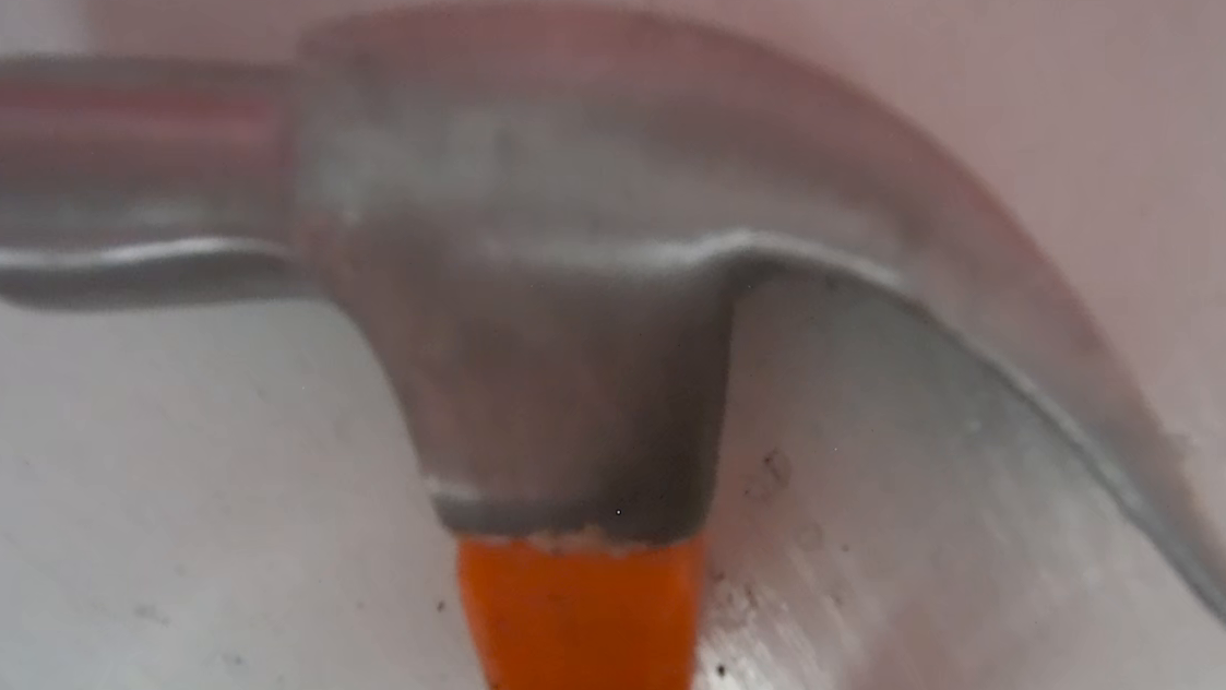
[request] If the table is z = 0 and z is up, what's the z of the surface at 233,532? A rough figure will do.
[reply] approx. 0cm
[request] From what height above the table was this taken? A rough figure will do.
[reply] approx. 7cm
